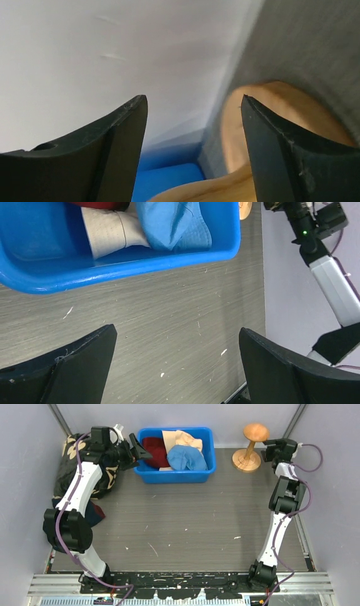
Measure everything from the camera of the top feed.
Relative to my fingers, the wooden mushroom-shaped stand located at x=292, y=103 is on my right.
